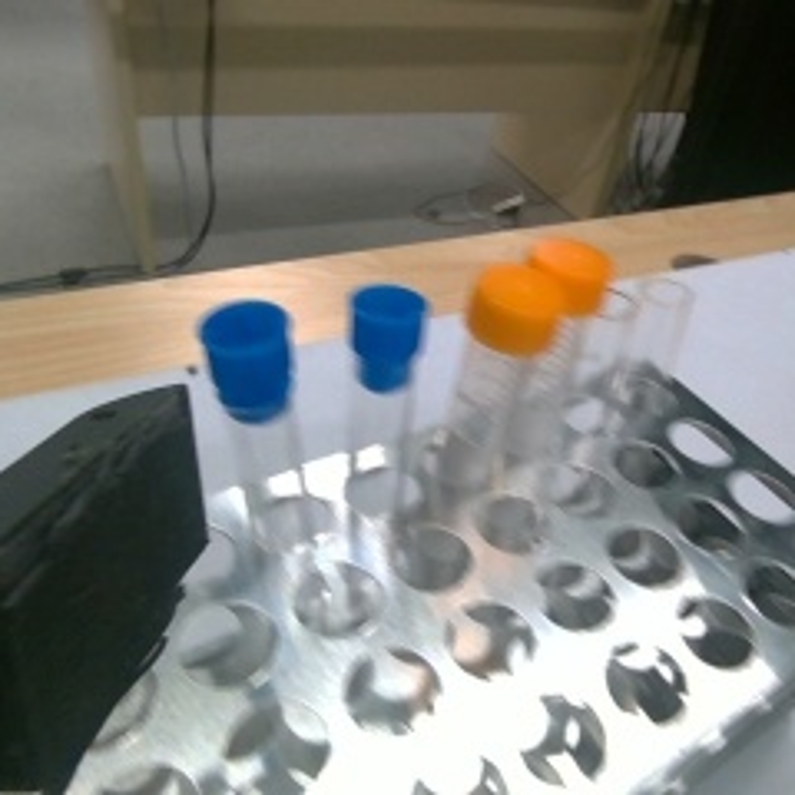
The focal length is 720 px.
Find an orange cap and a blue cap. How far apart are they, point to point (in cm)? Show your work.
Orange cap: pixel (518, 303), depth: about 15.0 cm
Blue cap: pixel (385, 306), depth: about 14.9 cm
Difference in the image plane: about 2.7 cm
Depth difference = 15.0 - 14.9 = 0.1 cm
Total distance = sqrt(difference in the image plane^2 + depth difference^2) = sqrt(2.7^2 + 0.1^2) = 2.7 cm
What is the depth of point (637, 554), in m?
0.17
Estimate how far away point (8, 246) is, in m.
1.53
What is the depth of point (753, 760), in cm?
21.8
